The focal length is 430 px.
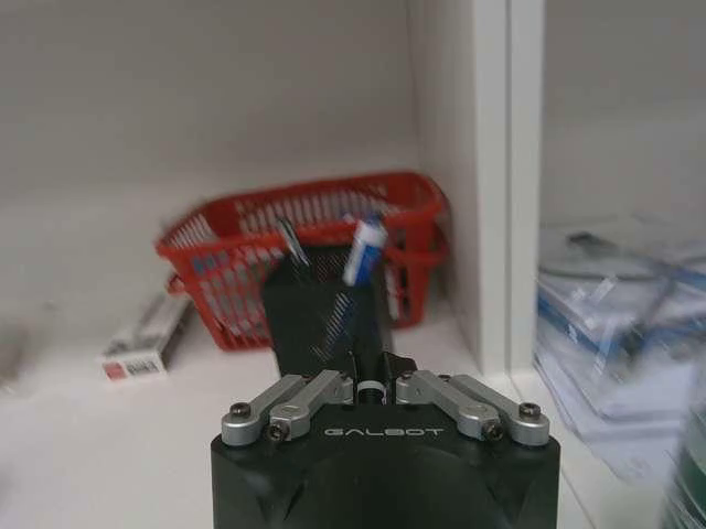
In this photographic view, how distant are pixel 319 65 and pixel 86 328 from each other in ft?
1.282

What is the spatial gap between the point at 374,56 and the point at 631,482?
0.417 metres

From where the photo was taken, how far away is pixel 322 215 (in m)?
0.502

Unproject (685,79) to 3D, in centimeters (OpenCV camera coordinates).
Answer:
(36.4, -20.3, 46.3)

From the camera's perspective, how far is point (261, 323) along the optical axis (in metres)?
0.378

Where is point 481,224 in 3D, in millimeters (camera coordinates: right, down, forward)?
(85, -28, 274)

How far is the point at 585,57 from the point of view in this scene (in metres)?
0.454

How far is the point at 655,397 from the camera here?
0.264 metres

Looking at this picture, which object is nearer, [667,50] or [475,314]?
[475,314]

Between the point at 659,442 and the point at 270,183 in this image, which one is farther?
the point at 270,183

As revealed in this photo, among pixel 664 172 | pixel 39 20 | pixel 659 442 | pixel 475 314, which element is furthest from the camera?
pixel 664 172

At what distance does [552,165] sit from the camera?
0.501 m

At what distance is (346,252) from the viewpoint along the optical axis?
0.313m

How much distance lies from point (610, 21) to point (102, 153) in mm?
562

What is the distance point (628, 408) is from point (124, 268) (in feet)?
1.768

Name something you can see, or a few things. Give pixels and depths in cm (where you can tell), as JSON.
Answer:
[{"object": "black pen", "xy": [291, 239], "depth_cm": 31.1}, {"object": "holder", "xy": [320, 315], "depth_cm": 26.2}, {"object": "thin blue pen", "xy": [362, 244]}]

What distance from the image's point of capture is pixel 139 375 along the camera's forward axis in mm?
385

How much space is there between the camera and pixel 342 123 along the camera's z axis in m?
0.474
